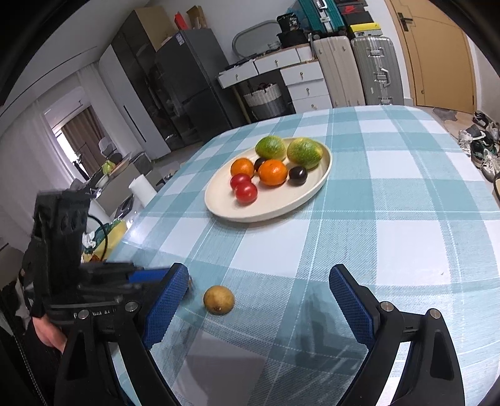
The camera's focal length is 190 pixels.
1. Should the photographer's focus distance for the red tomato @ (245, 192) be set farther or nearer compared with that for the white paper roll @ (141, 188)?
Nearer.
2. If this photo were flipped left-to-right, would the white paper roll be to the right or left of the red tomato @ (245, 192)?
Right.
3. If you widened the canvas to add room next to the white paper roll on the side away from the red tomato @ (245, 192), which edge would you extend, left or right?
Left.
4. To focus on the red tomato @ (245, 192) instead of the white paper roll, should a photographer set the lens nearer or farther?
Nearer.
